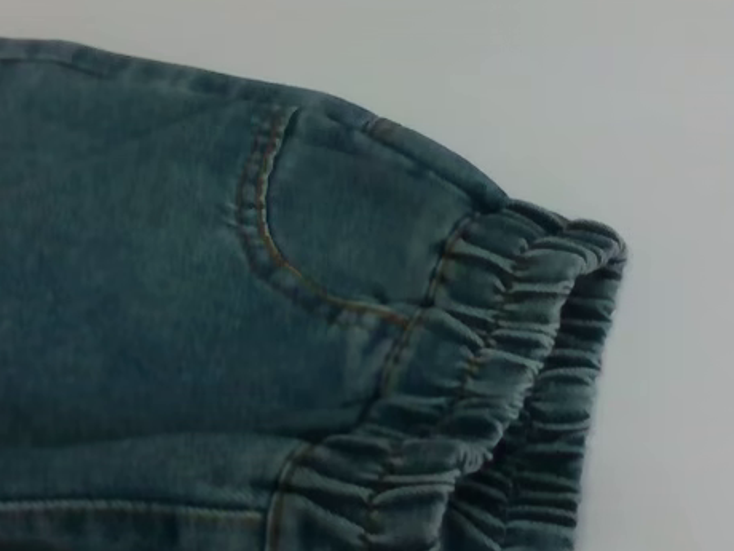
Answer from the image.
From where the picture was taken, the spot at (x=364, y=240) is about 32 cm away.
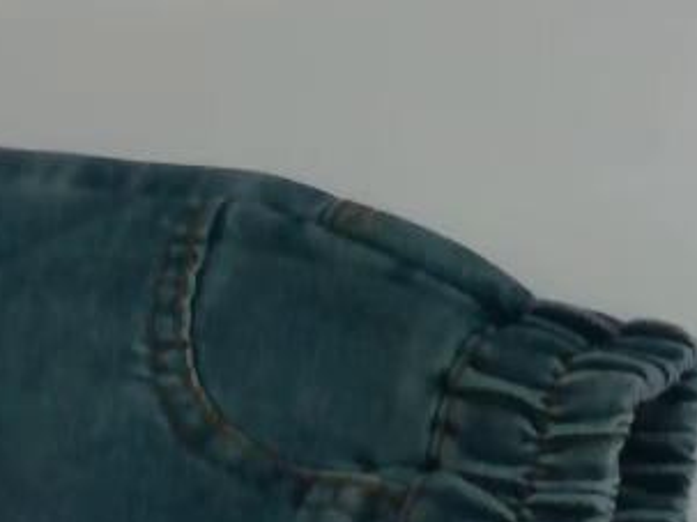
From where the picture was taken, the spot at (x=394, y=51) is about 39 cm away.
